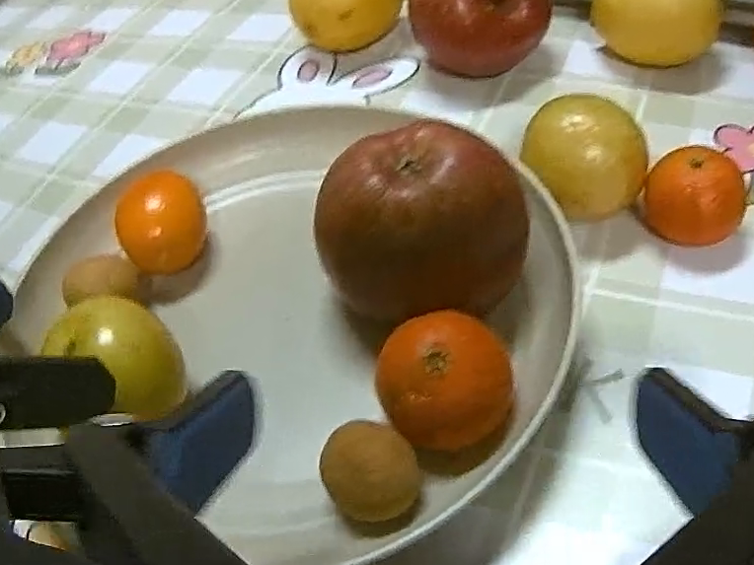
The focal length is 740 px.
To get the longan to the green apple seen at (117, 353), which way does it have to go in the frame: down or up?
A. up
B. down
A. up
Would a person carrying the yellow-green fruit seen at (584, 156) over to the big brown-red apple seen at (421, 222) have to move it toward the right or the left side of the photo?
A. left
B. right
A. left
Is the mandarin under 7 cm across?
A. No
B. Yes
B. Yes
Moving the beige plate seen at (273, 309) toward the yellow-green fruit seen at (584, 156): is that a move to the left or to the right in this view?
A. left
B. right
B. right
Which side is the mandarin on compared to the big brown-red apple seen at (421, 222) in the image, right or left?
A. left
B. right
B. right
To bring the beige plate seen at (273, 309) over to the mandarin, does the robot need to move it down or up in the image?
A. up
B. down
A. up
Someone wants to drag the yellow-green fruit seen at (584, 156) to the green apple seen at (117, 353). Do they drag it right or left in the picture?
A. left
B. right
A. left
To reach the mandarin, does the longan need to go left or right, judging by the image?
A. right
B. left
A. right
